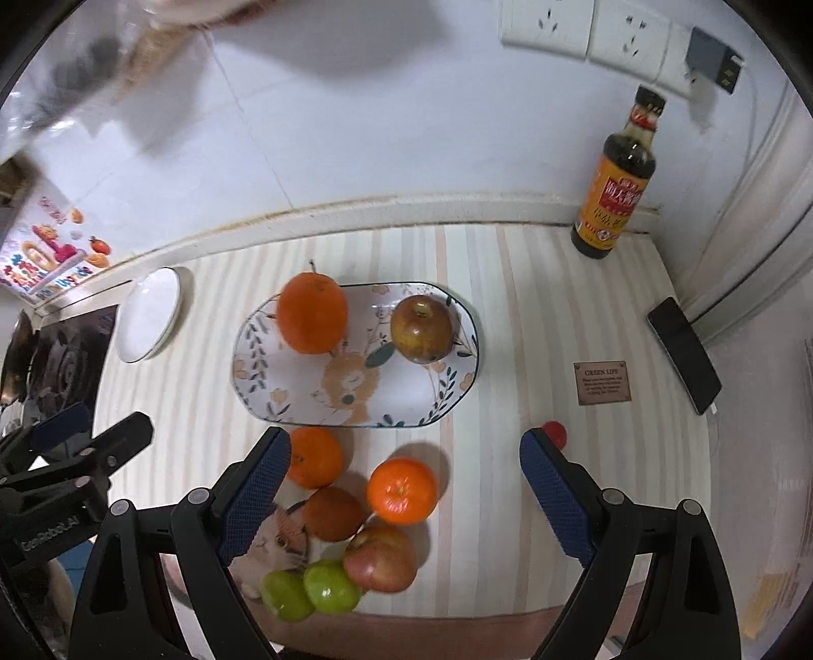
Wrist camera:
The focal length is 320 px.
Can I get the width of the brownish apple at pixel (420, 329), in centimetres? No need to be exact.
Close to 6 cm.
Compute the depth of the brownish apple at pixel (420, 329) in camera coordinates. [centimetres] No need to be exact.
28 cm.
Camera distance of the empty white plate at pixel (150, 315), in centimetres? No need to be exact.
It's about 41 cm away.
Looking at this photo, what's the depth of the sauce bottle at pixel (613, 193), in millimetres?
Around 260 mm.
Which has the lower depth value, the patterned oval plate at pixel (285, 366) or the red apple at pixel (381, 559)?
I'd say the red apple.
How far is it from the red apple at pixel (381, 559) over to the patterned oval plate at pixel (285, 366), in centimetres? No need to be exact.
I'd say 23 cm.
